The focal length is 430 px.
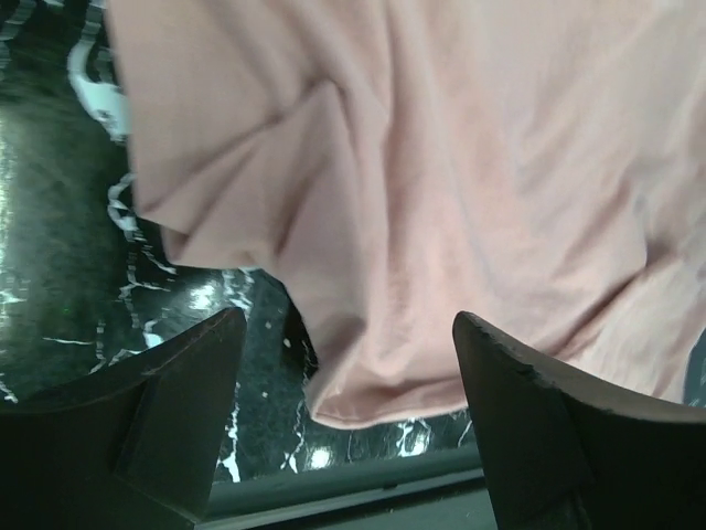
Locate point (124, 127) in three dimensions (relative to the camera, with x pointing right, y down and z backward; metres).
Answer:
(-0.089, -0.054, -0.164)

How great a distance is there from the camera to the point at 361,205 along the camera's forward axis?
201mm

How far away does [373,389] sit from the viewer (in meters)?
0.246

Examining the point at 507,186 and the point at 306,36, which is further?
the point at 507,186

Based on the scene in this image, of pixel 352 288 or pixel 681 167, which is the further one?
pixel 681 167

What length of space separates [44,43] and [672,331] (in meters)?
0.494

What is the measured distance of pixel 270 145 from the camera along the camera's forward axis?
191mm

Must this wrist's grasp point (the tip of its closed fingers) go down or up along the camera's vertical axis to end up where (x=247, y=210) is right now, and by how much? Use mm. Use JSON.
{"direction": "up", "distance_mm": 46}

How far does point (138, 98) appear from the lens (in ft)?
0.534

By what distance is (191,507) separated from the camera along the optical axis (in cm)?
10.6

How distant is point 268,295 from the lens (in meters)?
0.210

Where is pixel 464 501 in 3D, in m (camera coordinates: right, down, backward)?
(0.086, 0.181, -0.332)

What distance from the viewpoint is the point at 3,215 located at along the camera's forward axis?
153 millimetres

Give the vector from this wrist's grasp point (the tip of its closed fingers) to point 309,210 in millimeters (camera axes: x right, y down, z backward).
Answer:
(-19, -46, -46)

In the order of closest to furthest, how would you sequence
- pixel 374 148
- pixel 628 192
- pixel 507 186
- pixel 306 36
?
pixel 306 36
pixel 374 148
pixel 507 186
pixel 628 192

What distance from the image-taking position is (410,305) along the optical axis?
9.93 inches

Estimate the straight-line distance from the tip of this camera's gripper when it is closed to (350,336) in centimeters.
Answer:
4.9

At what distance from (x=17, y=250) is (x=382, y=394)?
18.6 cm

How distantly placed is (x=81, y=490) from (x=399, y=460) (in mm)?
254

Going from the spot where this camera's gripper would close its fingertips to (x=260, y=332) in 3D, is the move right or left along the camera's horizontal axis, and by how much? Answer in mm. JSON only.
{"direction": "left", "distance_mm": 45}

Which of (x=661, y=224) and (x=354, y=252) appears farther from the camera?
(x=661, y=224)

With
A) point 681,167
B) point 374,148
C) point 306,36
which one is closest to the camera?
point 306,36

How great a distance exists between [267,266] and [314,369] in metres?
0.069

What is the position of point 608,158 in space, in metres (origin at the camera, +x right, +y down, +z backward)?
(0.180, -0.079, -0.303)

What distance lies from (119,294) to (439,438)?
0.226m

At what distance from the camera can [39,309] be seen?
0.166 m

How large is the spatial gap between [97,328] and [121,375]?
10.9 cm
